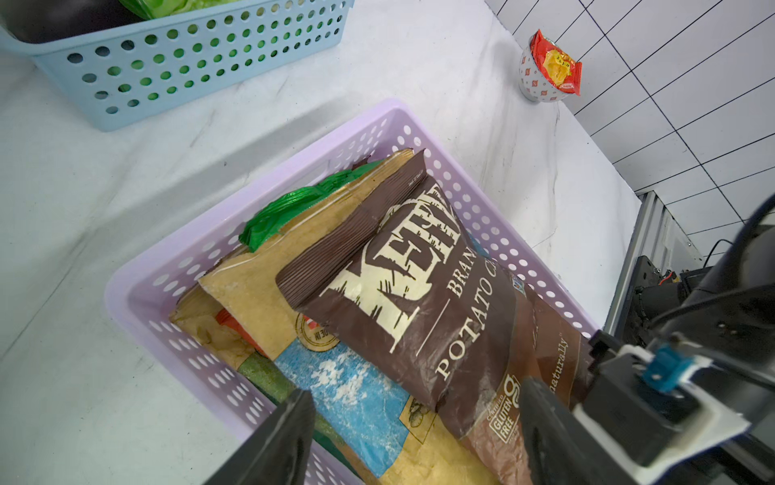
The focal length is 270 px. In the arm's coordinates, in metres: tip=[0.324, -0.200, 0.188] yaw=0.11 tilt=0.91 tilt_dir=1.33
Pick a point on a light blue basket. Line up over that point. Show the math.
Light blue basket: pixel (130, 71)
Where the gripper would land: (348, 380)
Error right in the picture ≈ -0.167 m
Error up in the picture ≈ 0.195 m
Picture right, in the arm's axes = (cos(yaw), sin(yaw)) = (cos(0.11), sin(0.11)) = (0.994, 0.110)
Picture up, in the arm's axes = (-sin(yaw), cos(yaw)) = (-0.110, 0.994)
Move = error right × picture right + error up × picture up = -0.167 × (0.994, 0.110) + 0.195 × (-0.110, 0.994) = (-0.187, 0.175) m
Goal = tip + move = (0.324, -0.200) + (-0.187, 0.175) = (0.137, -0.025) m
Distance to move = √((-0.187)² + 0.175²) = 0.256 m
Lined up to begin with (within 0.02 m)? 0.256 ≥ 0.02, so no
